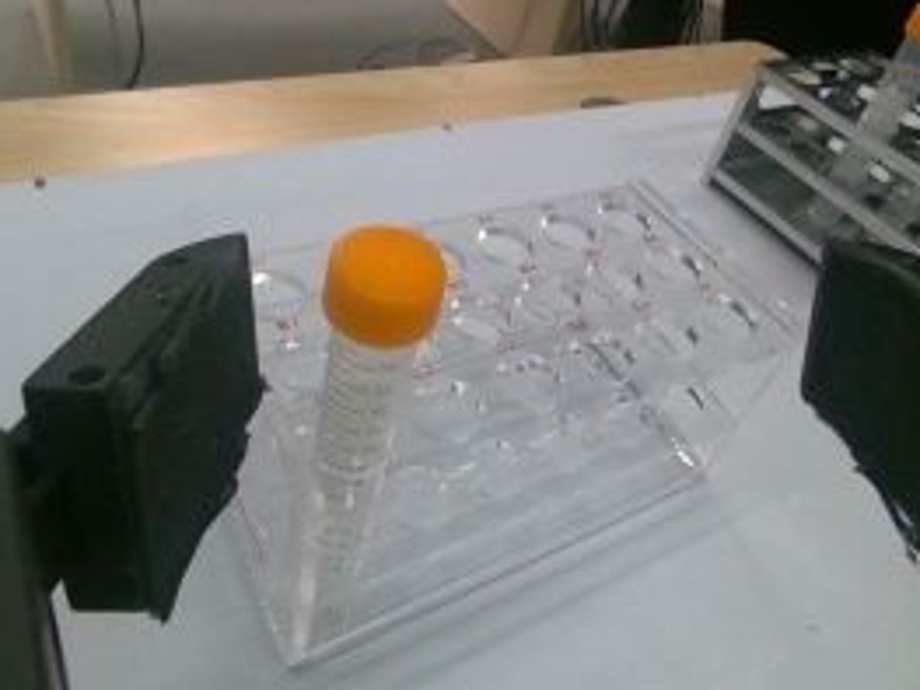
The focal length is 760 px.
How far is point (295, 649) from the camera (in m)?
0.191
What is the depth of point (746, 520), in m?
0.255
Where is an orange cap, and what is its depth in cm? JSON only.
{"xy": [386, 267], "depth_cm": 13.0}
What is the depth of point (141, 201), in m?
0.318
